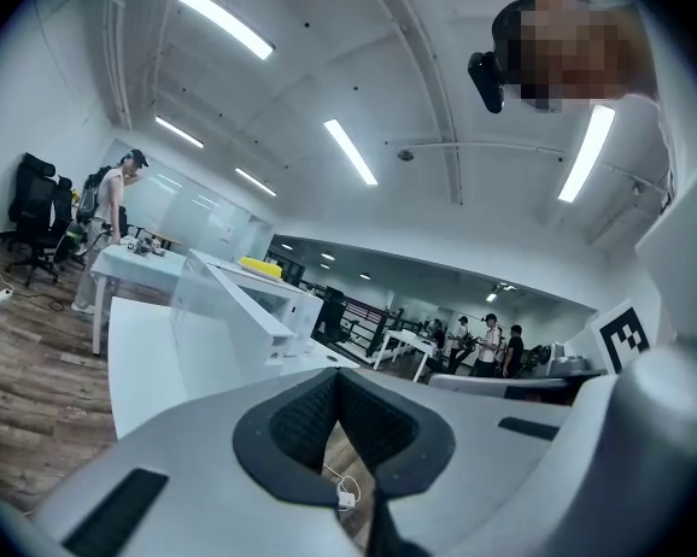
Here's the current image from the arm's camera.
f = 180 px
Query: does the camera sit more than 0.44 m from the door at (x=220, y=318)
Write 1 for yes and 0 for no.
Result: 0
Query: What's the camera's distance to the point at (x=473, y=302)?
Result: about 4.43 m
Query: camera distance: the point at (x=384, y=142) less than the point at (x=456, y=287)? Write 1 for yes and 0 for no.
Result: 1
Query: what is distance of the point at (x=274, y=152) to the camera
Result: about 3.96 m
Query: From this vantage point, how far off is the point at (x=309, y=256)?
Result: about 6.22 m
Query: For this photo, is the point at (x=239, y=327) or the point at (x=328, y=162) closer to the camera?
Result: the point at (x=239, y=327)
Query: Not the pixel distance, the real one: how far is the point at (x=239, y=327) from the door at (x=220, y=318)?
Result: about 0.07 m
